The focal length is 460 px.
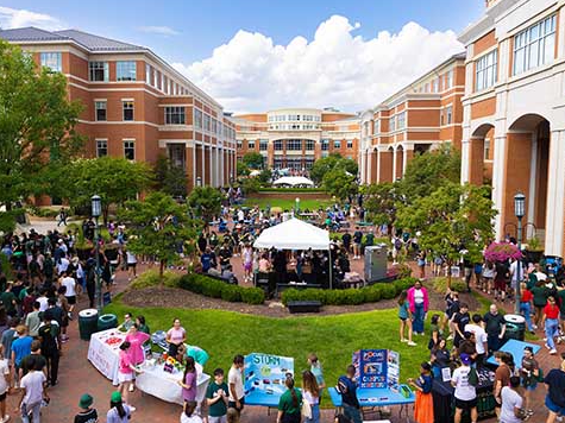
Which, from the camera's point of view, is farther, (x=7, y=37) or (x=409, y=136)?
(x=409, y=136)

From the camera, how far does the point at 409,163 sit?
121ft

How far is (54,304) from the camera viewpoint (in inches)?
473

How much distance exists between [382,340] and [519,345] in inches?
127

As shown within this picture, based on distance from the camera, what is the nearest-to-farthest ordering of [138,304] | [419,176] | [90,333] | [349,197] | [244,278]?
1. [90,333]
2. [138,304]
3. [244,278]
4. [419,176]
5. [349,197]

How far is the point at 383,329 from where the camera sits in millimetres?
13192

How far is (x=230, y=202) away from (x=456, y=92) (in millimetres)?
25764

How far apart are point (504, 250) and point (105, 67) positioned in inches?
1591

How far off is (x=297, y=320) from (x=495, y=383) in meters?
6.05

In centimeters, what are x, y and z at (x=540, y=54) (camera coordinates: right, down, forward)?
(1140, -699, 2121)

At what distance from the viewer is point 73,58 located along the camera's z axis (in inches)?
1584

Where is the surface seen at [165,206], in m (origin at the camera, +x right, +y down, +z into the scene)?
(-4.29, -0.20, 16.81)

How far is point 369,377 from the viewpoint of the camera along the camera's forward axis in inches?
367

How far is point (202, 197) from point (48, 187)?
11.7 metres

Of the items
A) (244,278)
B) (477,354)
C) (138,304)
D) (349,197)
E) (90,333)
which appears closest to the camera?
(477,354)

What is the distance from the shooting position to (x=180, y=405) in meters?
9.38

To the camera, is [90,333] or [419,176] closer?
[90,333]

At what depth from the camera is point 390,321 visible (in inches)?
547

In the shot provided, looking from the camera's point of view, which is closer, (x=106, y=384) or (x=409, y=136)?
(x=106, y=384)

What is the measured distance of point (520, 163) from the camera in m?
24.9

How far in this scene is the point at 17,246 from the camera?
66.5 ft

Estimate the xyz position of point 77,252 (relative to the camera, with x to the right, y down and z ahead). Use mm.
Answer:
(-9953, 1995, 22001)

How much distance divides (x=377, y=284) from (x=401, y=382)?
20.8ft
